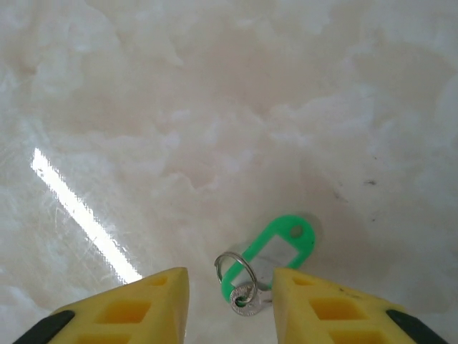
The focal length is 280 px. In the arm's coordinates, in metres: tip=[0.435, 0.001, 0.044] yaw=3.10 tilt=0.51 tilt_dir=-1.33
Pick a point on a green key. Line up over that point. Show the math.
Green key: pixel (278, 247)
Spot straight below the gripper: (239, 261)
Gap right in the picture ≈ 0.016 m
Gap up in the picture ≈ 0.007 m
Picture right, in the arm's axes = (cos(yaw), sin(yaw)) = (cos(3.10), sin(3.10)) = (-0.999, 0.042)
Picture up, in the arm's axes = (-sin(yaw), cos(yaw)) = (-0.042, -0.999)
Move = gap right · picture right + gap up · picture up = 0.016 · (-0.999, 0.042) + 0.007 · (-0.042, -0.999) = (-0.016, -0.006) m
Goal = tip + move = (0.435, 0.001) + (-0.016, -0.006) = (0.419, -0.005) m
Length of the move = √((-0.016)² + (-0.006)²) = 0.017 m
Lined up to begin with (within 0.02 m)? 0.017 < 0.02, so yes
